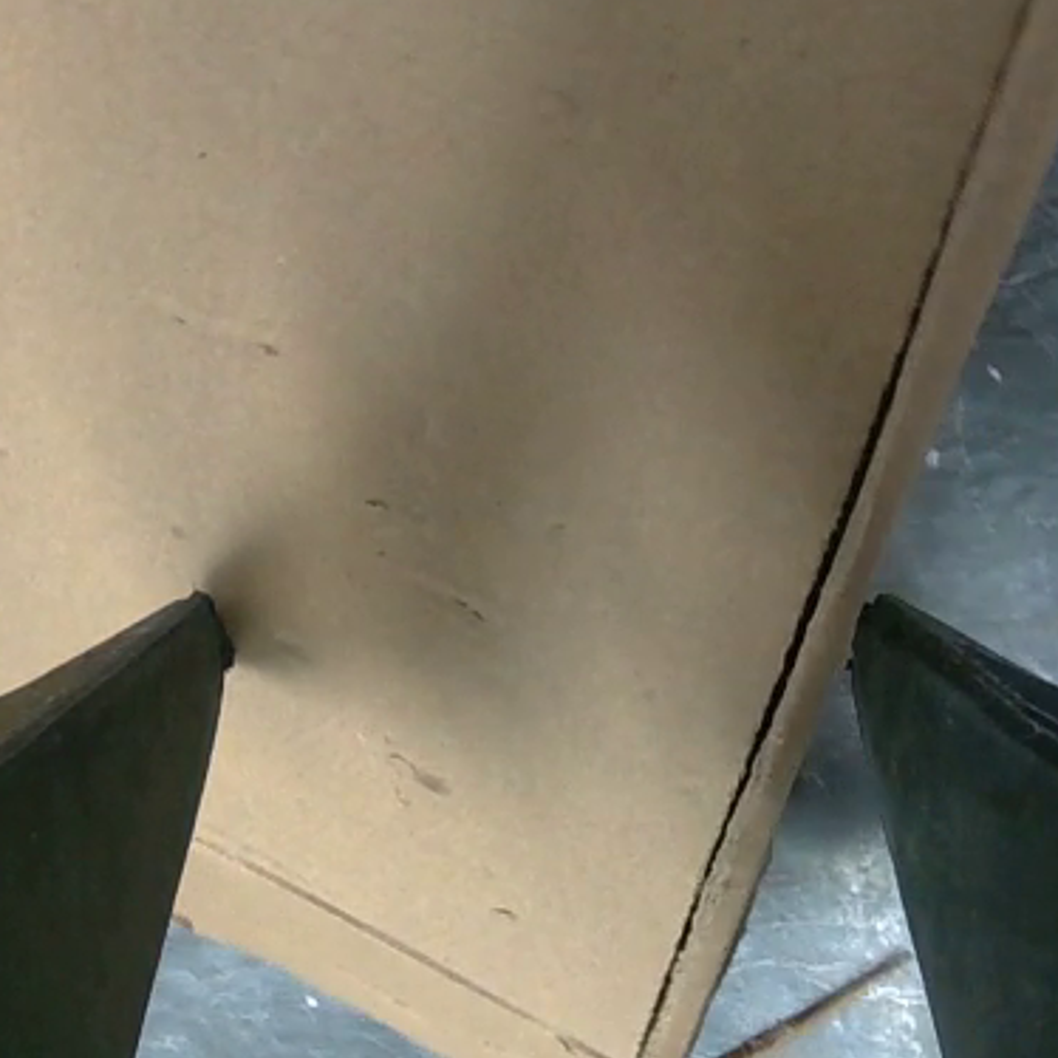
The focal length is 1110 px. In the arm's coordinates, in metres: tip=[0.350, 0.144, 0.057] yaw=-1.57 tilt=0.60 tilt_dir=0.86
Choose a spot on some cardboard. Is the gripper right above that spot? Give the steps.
Cardboard: pixel (448, 241)
Spot straight below the gripper: (538, 618)
Error right in the image ≈ -0.014 m
Error up in the image ≈ 0.050 m
Image right, in the arm's axes = (cos(yaw), sin(yaw)) = (cos(-1.57), sin(-1.57)) = (0.001, -1.000)
Image up, in the arm's axes = (-sin(yaw), cos(yaw)) = (1.000, 0.001)
Move = error right × image right + error up × image up = -0.014 × (0.001, -1.000) + 0.050 × (1.000, 0.001) = (0.050, 0.014) m
Goal = tip + move = (0.350, 0.144) + (0.050, 0.014) = (0.400, 0.158) m
Length of the move = √(0.050² + 0.014²) = 0.052 m
Lined up (within 0.02 m)? 0.052 ≥ 0.02, so no
